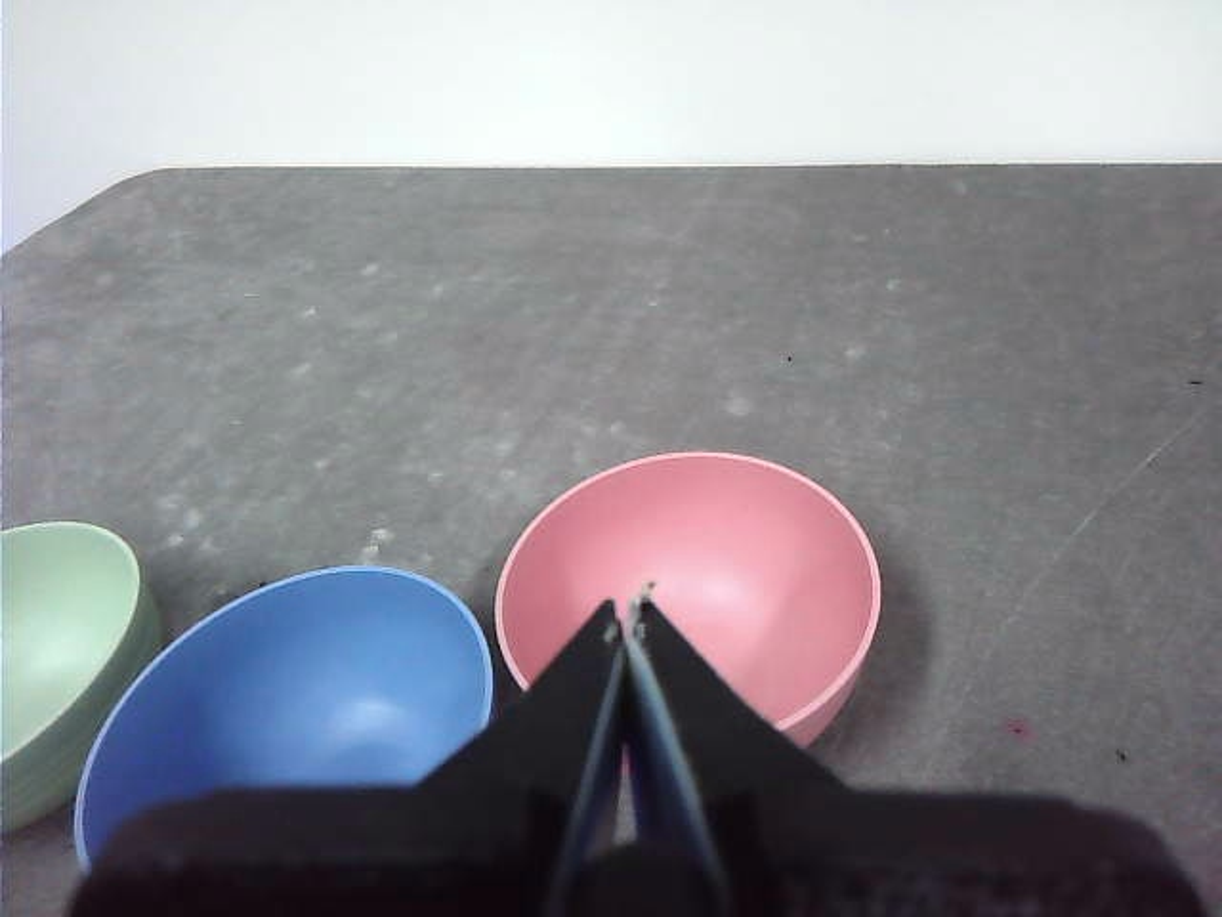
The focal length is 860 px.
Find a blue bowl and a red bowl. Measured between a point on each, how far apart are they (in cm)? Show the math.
Blue bowl: pixel (340, 677), depth ~ 37.7 cm
Red bowl: pixel (760, 568), depth ~ 39.7 cm
Offset in the image plane ~ 19.2 cm
Depth offset = 39.7 - 37.7 = 2.0 cm
Straight-line distance = sqrt(offset in the image plane**2 + depth offset**2) = sqrt(19.2**2 + 2.0**2) = 19.3 cm
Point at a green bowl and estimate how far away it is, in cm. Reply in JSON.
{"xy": [83, 629], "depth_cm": 42.2}
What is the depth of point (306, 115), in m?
0.864
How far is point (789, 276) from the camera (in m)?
0.624
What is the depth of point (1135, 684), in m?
0.354
